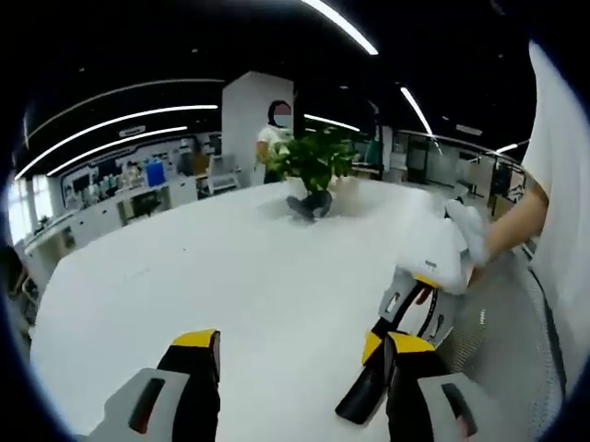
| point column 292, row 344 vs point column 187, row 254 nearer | point column 292, row 344 |
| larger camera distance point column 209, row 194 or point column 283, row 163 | point column 209, row 194 |
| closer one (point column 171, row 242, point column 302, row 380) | point column 302, row 380 |
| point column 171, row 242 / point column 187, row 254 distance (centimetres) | 13 |
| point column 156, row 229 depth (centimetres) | 62 |
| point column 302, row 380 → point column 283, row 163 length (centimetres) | 68 |
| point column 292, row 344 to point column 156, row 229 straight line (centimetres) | 72 |
